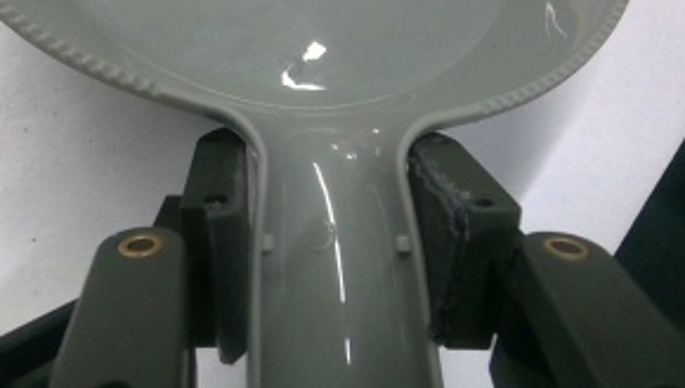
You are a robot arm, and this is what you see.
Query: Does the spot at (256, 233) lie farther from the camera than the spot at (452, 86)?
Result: No
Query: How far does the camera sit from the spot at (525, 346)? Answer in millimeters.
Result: About 77 mm
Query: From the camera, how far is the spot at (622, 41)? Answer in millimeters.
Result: About 188 mm
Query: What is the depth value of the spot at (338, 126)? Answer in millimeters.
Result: About 107 mm
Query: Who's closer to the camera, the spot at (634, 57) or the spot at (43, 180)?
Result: The spot at (43, 180)
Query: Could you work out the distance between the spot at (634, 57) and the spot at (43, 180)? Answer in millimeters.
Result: About 194 mm
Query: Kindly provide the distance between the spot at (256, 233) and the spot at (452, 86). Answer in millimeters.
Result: About 63 mm
